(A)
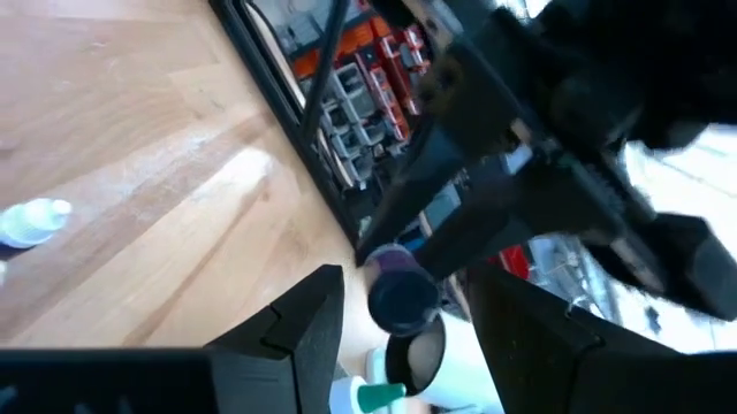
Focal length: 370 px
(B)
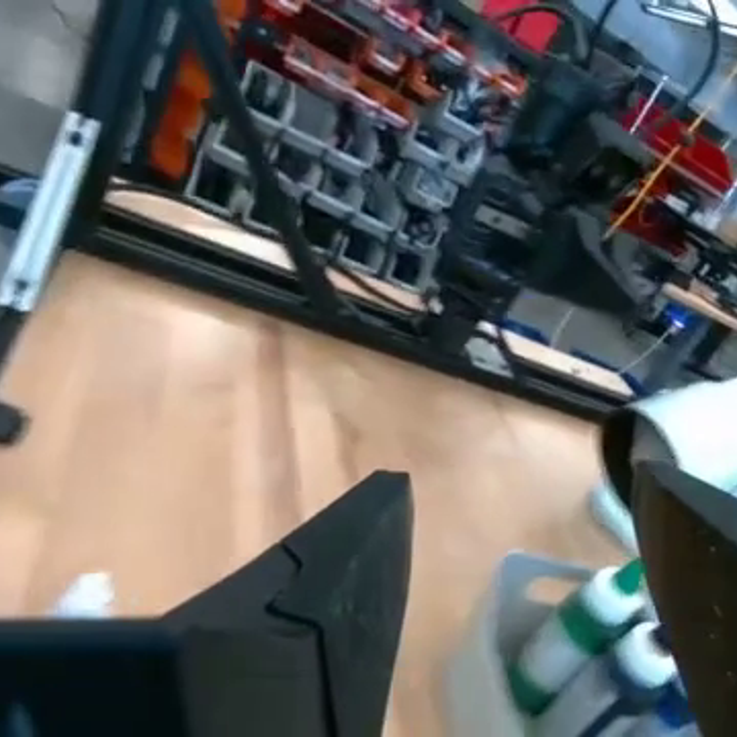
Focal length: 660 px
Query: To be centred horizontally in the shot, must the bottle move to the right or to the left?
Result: left
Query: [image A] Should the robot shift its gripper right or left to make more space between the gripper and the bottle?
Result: right
